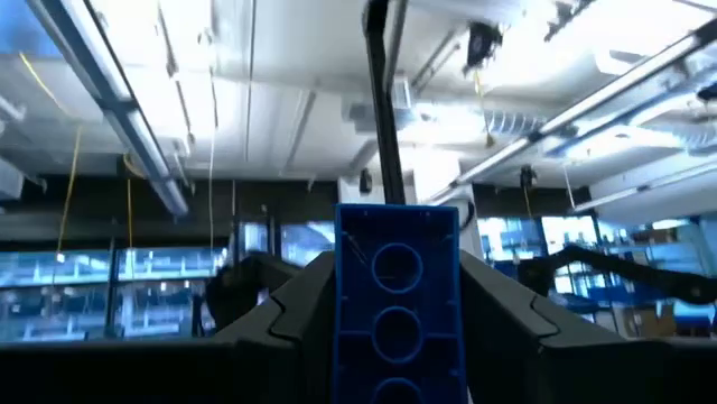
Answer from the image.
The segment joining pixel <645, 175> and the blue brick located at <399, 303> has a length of 21.7 feet.
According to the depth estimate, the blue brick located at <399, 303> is 0.3 feet from the camera.
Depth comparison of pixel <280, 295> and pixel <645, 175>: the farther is pixel <645, 175>.
